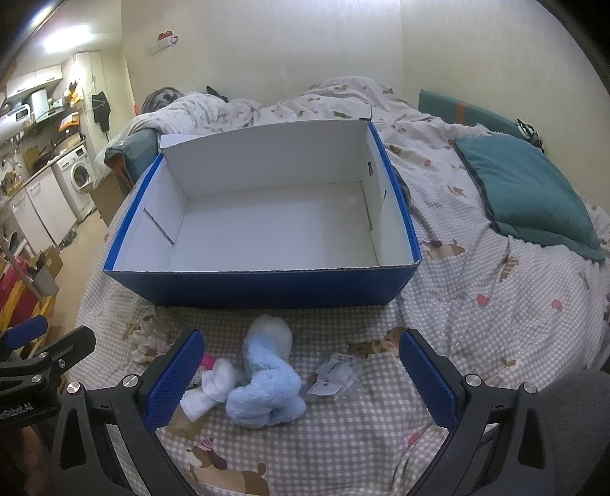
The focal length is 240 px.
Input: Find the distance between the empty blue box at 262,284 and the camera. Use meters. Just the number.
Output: 0.210
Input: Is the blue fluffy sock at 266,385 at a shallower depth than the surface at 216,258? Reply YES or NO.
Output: YES
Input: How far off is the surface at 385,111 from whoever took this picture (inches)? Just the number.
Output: 39.9
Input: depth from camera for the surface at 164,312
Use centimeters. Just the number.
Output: 28.4
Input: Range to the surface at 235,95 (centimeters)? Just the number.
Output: 130.3
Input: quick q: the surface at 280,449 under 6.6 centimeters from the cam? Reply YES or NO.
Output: NO
